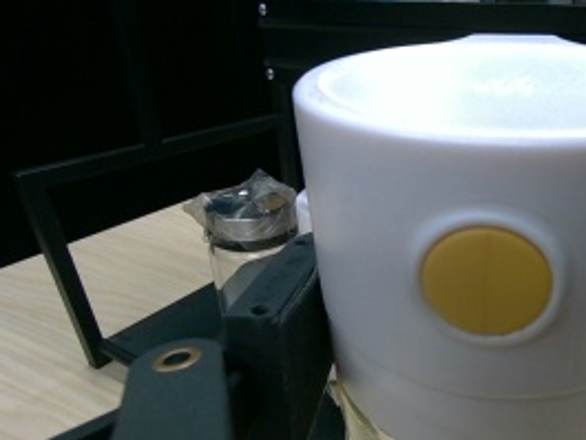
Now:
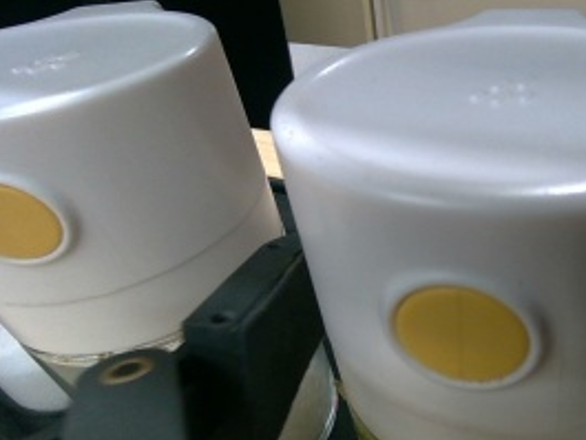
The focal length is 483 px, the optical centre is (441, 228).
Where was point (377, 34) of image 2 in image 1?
hidden
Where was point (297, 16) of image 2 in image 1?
hidden
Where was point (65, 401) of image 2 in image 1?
hidden
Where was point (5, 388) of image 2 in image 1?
hidden
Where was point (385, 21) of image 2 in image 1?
hidden
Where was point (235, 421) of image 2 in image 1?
on the gripper
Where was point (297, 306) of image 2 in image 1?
on the gripper
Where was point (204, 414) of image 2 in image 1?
on the gripper
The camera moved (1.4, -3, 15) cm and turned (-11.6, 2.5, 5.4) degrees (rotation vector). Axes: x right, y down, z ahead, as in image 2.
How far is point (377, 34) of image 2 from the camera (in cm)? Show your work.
Same point in image 1: hidden, so can't triangulate
Estimated depth ≈ 152.5 cm
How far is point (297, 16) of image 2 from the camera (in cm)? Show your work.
Same point in image 1: hidden, so can't triangulate
Estimated depth ≈ 158.9 cm
